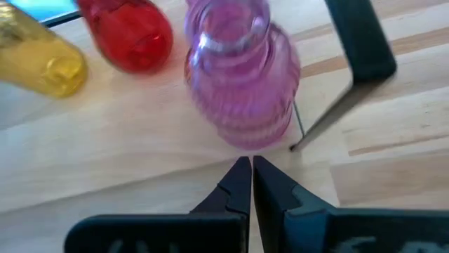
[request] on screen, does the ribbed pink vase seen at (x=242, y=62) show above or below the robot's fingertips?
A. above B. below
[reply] A.
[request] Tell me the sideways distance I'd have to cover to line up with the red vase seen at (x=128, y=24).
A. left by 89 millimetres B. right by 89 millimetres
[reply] A.
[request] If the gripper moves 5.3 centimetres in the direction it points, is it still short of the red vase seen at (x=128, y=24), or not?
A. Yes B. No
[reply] A.
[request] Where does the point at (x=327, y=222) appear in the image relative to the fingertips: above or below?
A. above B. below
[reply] B.
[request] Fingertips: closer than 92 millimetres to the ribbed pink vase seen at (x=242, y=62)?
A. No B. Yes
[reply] B.
